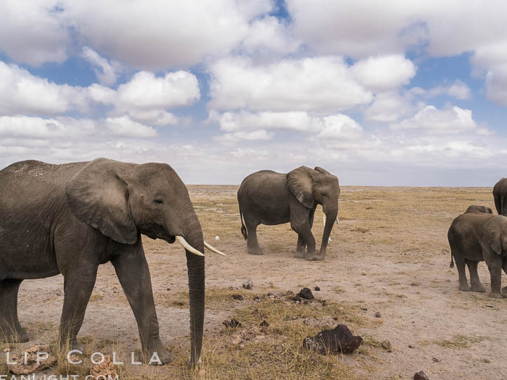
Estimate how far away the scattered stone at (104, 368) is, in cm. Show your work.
Endpoints: (89, 370), (116, 370)
Physical size ≈ 31.0 cm
Size in pixels = 116 − 89 = 27 px
Focal length ≈ 410 px
Distance = focal length × physical size / size in pixels = 410 × 31.0 / 27 = 470.7 cm
